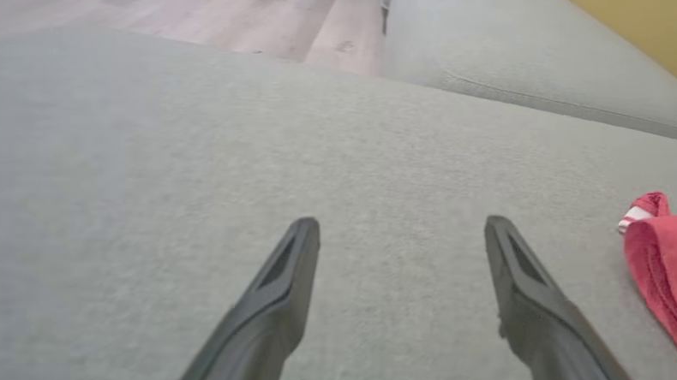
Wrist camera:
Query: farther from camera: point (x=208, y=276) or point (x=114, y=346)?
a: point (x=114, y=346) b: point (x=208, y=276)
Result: b: point (x=208, y=276)
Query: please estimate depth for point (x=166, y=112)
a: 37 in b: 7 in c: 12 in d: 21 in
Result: c: 12 in
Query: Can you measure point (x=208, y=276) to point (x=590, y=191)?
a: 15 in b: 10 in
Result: b: 10 in
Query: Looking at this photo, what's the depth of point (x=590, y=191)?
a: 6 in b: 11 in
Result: b: 11 in
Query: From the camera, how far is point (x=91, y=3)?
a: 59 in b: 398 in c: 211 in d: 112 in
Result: a: 59 in
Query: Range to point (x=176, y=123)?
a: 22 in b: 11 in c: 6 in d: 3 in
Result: b: 11 in
